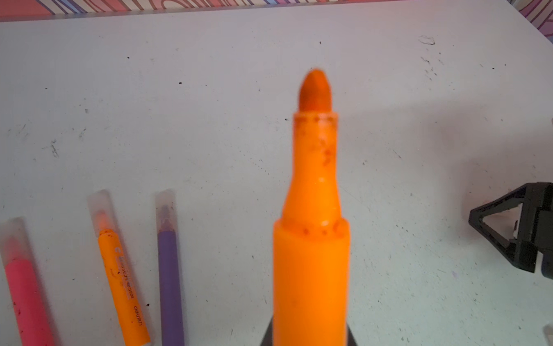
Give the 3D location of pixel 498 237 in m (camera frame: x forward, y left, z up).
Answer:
(0.234, -0.206, -0.055)

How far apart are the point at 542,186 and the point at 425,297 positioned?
0.133 m

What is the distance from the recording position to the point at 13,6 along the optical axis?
0.417 metres

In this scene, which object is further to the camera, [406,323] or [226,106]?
[226,106]

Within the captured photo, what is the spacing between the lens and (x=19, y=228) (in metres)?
0.263

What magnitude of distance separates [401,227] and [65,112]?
15.13 inches

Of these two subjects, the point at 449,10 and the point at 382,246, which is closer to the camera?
the point at 382,246

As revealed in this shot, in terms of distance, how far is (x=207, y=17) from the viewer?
16.98 inches

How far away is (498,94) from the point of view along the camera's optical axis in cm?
39.1

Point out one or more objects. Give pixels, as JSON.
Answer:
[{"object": "uncapped orange pen", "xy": [309, 255]}]

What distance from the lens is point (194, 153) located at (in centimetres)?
31.2

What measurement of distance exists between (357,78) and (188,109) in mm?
233

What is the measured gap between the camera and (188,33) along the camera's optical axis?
409mm

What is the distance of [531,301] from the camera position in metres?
0.249

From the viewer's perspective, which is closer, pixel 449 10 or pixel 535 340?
pixel 535 340

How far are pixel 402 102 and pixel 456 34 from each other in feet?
0.729

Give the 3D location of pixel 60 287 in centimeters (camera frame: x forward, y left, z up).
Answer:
(24.3, 17.3, -8.6)

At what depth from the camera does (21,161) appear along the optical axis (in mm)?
298
